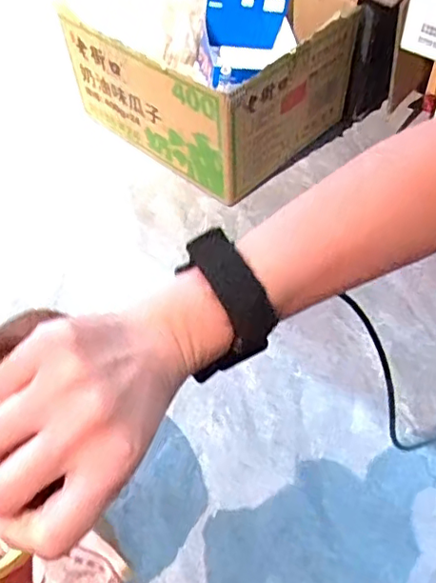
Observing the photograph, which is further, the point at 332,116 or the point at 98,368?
the point at 332,116

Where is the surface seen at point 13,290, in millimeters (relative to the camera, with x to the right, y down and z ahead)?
(-352, -3, 1002)

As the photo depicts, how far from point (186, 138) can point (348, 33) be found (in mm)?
328

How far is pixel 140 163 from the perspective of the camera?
3.814 ft

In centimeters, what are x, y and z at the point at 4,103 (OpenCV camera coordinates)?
(-48.0, -42.2, 128.3)

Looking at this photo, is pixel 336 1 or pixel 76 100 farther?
pixel 76 100

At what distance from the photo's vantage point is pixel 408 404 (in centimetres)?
86.3

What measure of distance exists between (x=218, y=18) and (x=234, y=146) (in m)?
0.306

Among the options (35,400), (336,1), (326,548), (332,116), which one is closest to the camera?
(35,400)

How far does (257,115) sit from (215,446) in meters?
0.544

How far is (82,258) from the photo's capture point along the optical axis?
1033 mm

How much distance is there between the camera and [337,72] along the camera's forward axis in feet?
3.443

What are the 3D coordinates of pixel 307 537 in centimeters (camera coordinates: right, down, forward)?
(11.0, 30.5, 75.1)

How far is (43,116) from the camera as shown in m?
1.254

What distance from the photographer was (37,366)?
9.81 inches

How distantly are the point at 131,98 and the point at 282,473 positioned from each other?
71.9 centimetres

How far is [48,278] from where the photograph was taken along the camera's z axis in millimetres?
1016

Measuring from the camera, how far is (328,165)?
1.138 meters

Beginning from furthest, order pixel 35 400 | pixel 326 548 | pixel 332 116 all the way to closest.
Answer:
pixel 332 116 > pixel 326 548 > pixel 35 400

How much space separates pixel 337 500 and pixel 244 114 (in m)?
0.605

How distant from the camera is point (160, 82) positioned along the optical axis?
0.988 m

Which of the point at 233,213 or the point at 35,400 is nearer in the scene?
the point at 35,400

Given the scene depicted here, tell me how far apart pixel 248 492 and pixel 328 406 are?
169mm
